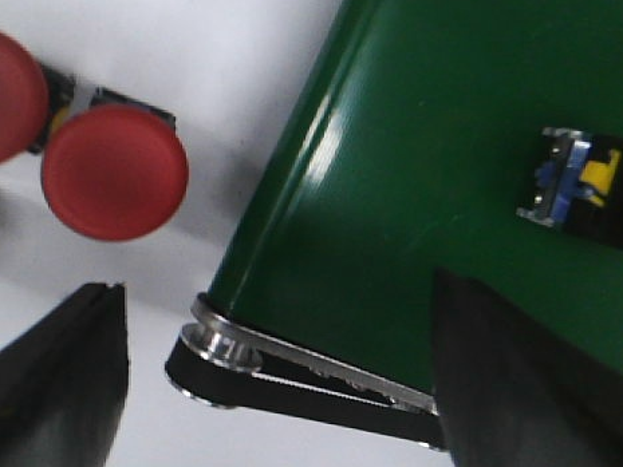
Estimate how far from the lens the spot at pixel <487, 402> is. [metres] 0.103 m.
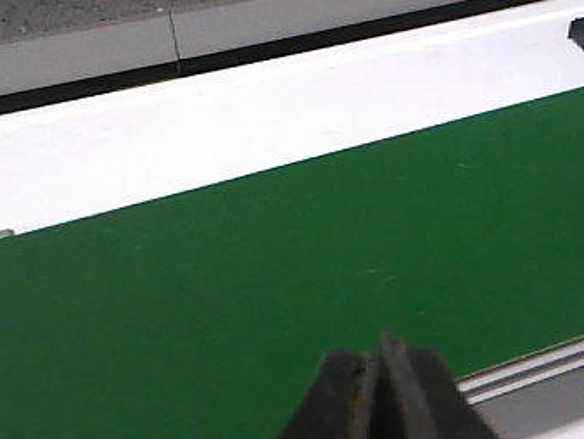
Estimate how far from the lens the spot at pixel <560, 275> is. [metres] 0.371 m.
